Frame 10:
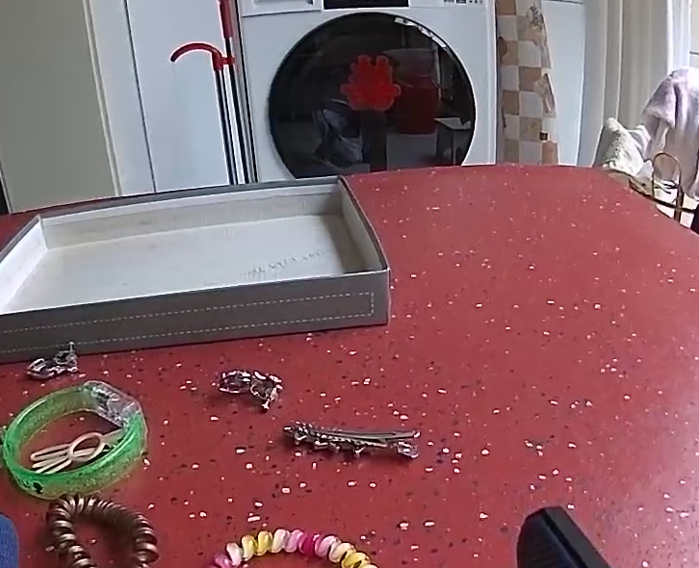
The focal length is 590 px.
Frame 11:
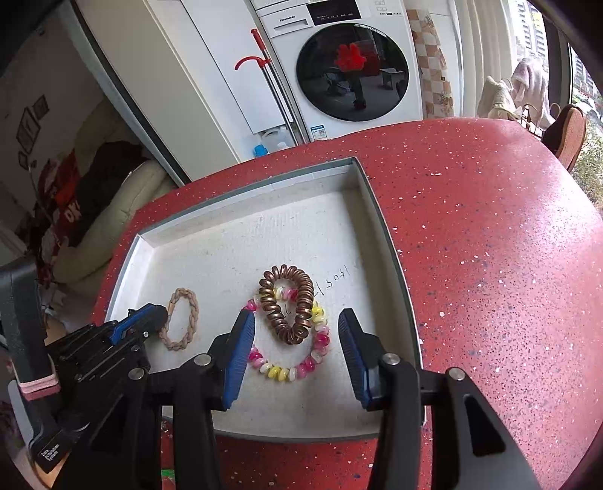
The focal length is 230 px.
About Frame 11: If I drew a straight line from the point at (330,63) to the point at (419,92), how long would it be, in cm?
43.4
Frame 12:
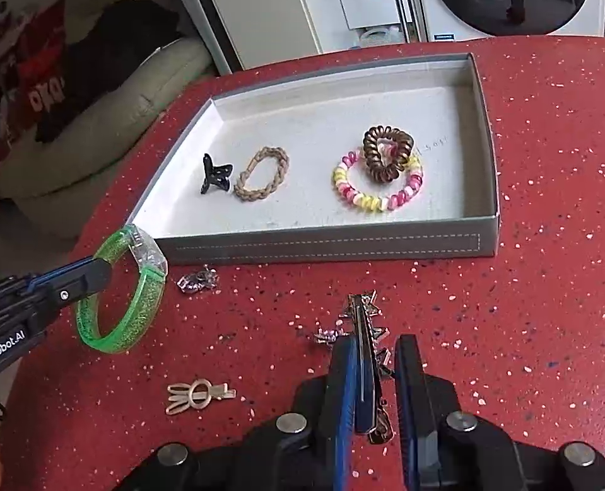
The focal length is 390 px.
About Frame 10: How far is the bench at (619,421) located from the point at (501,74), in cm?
131.6
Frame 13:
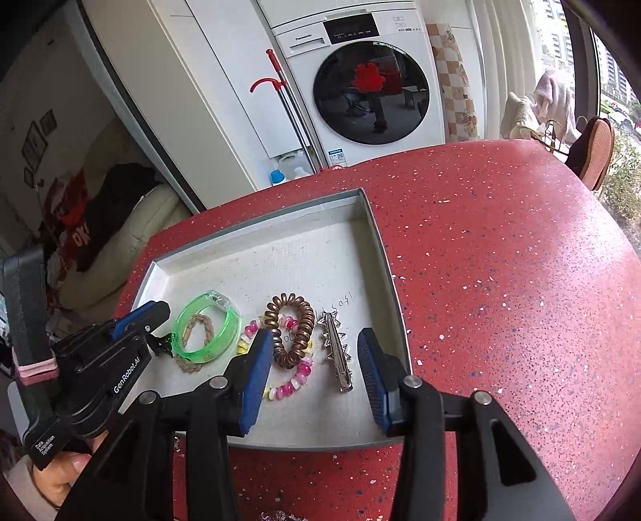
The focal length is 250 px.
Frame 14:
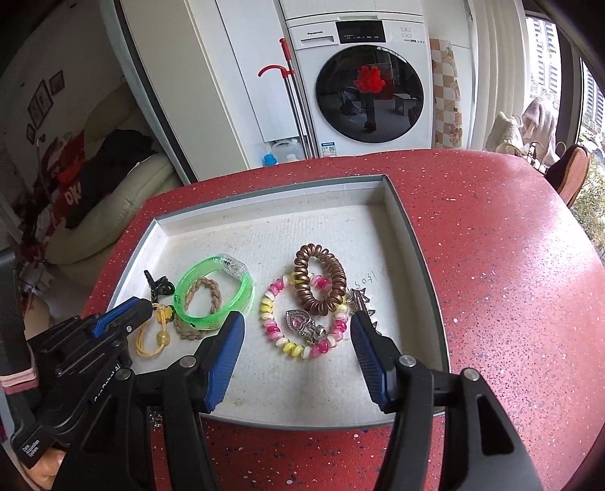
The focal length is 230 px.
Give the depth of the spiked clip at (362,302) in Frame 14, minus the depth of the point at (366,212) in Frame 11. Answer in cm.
-3.3
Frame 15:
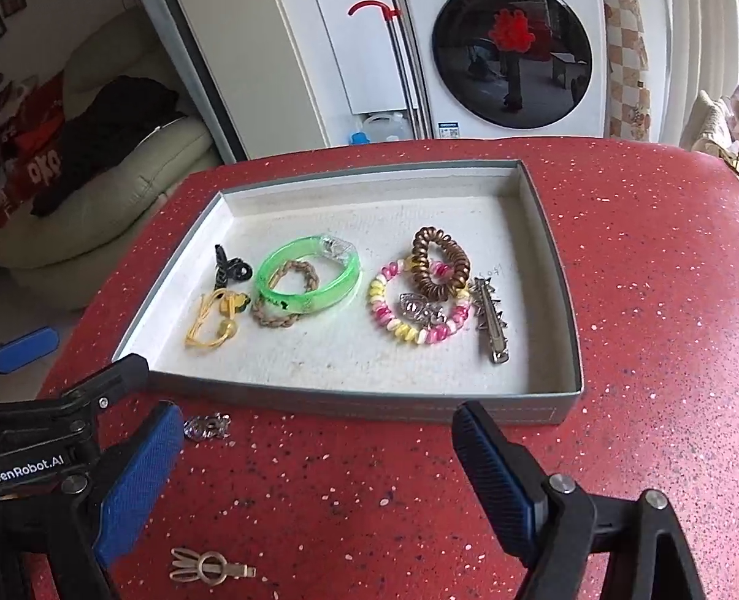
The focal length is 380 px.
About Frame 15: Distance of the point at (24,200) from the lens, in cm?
117.5
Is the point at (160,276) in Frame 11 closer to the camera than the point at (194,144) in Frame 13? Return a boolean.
True
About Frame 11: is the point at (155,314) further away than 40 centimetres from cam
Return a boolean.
False
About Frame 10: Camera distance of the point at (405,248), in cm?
47.6
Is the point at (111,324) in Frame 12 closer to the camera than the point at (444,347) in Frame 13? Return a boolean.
False
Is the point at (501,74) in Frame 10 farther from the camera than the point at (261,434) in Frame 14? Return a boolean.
True
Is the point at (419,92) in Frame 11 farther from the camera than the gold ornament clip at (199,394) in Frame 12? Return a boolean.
True
